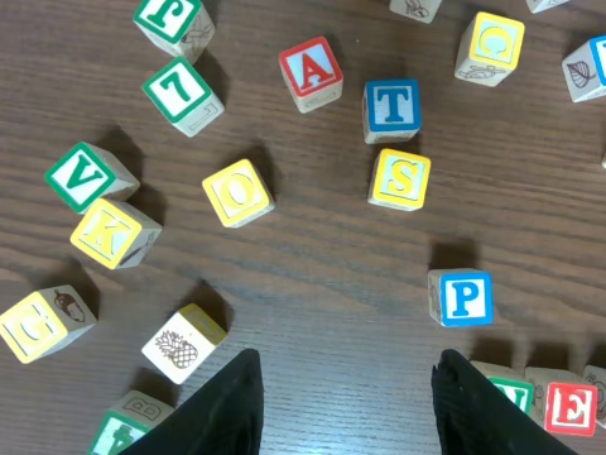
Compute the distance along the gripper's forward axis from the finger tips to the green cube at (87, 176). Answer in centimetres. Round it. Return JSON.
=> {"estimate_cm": 15}
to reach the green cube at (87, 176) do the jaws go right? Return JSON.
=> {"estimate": false}
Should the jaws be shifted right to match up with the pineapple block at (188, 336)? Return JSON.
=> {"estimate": false}
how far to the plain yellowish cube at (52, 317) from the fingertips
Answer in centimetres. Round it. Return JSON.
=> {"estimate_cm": 21}
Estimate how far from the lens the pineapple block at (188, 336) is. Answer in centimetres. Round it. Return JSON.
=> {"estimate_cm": 23}
